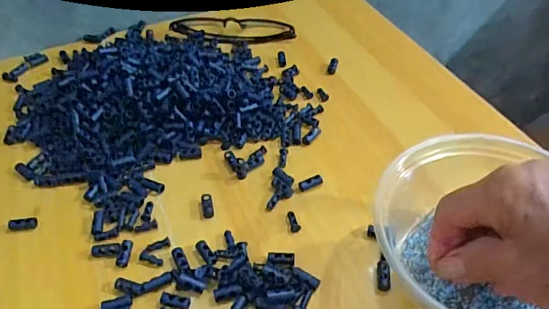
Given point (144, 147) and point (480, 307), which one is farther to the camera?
point (144, 147)

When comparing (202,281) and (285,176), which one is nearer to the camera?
(202,281)

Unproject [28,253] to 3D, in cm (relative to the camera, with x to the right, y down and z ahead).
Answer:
(-17.2, 6.9, 32.0)

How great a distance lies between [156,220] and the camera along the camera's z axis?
0.333 metres

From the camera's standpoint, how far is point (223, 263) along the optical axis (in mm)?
306

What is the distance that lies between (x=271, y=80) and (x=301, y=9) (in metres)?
0.136

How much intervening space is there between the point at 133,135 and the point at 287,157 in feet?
0.421

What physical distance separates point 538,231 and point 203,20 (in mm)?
412

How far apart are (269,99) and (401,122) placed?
0.118m

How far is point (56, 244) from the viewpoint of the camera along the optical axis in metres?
0.325

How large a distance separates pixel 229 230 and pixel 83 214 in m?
0.111

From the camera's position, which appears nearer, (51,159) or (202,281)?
(202,281)

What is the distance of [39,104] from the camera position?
16.48 inches

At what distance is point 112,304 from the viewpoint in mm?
287

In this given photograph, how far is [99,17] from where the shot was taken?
51.7cm

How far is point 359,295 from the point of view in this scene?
0.290m

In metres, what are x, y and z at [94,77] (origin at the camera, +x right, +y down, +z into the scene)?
(-0.162, -0.069, 0.412)

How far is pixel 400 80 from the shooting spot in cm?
44.0

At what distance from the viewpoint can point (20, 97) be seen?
434 millimetres

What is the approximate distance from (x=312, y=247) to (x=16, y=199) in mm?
230

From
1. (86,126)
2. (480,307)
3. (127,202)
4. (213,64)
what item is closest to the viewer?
(480,307)

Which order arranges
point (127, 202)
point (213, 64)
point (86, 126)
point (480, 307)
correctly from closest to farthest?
point (480, 307)
point (127, 202)
point (86, 126)
point (213, 64)

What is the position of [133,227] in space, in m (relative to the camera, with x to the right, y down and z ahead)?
(-0.101, 0.052, 0.327)
